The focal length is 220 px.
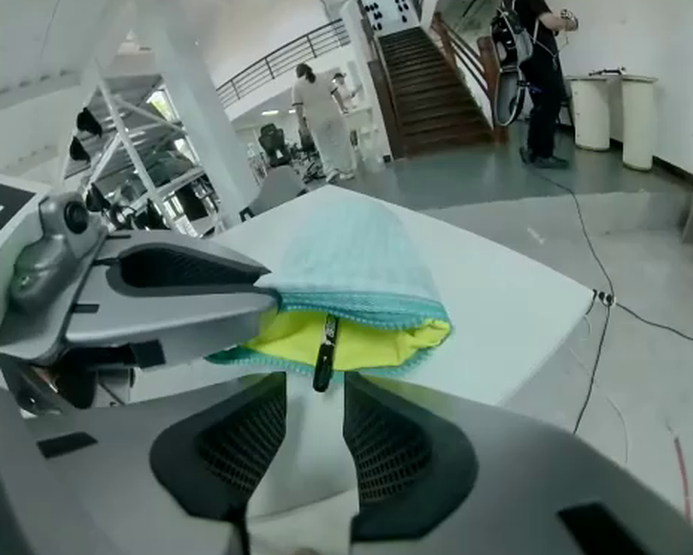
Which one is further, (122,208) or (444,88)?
(444,88)

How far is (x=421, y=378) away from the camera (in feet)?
0.433

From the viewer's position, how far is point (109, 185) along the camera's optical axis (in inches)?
54.61

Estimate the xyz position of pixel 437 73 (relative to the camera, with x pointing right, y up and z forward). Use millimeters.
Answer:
(1687, 3435, 2971)

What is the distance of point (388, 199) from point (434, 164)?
33.91 inches

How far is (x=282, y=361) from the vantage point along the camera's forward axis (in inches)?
5.35

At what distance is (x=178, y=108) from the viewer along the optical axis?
1.017 m

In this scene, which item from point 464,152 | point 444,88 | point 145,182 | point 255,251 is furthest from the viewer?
point 444,88

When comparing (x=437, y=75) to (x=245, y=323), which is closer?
(x=245, y=323)

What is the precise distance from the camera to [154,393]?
15.8 centimetres

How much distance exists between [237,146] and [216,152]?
210 millimetres

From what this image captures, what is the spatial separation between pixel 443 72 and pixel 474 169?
9.493ft

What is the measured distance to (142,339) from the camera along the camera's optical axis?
0.233ft

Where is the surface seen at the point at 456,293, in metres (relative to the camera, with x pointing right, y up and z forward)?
(0.089, -0.013, 0.176)

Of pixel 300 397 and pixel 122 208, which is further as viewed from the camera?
pixel 122 208

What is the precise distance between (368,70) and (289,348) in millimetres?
3156

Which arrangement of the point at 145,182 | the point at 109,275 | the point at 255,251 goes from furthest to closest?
the point at 145,182, the point at 255,251, the point at 109,275

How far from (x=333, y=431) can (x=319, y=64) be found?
7092 mm

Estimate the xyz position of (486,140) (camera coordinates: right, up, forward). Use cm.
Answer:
(181.0, 166.4, 238.0)

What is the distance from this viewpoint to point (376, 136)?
260.4cm

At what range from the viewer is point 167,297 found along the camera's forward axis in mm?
86

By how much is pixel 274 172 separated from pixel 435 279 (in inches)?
62.31

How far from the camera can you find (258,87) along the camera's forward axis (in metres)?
4.878
